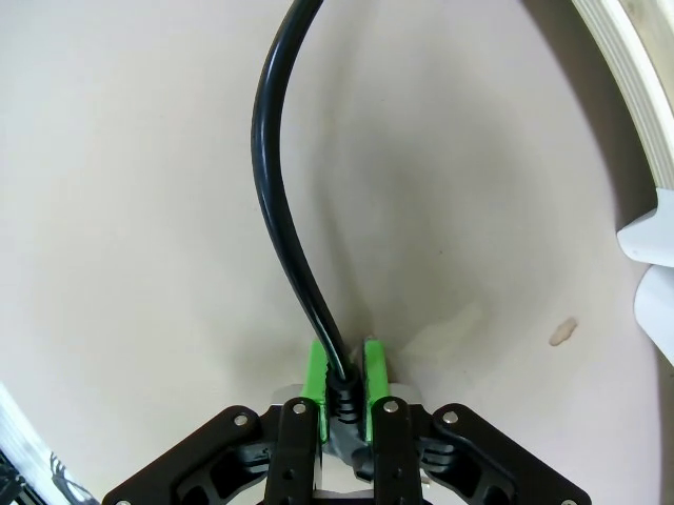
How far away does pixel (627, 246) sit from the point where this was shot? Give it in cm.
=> Approx. 13.4 centimeters.
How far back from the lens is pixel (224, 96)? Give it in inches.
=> Approx. 5.5 inches.
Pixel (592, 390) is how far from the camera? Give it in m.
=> Approx. 0.160 meters.
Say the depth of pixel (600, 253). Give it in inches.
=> Approx. 5.5 inches.
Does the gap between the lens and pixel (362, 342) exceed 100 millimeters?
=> Yes.
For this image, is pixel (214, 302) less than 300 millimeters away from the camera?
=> Yes.
